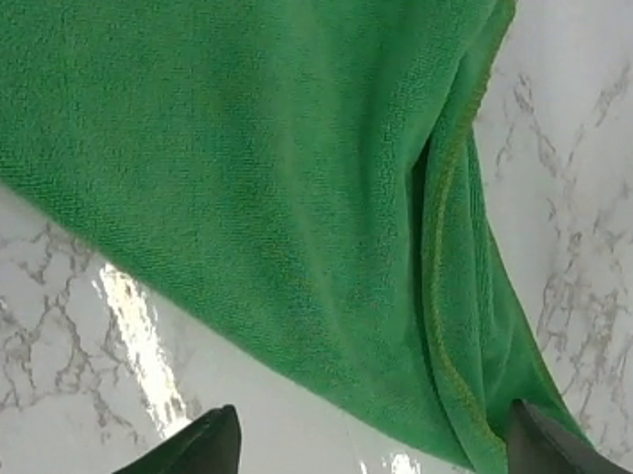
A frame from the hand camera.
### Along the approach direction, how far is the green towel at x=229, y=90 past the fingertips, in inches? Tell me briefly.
The green towel at x=229, y=90 is 4.8 inches ahead.

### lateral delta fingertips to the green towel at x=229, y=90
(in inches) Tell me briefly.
1.8 inches to the left or so.

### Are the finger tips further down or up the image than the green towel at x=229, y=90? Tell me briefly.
In the image, the finger tips appear further down.

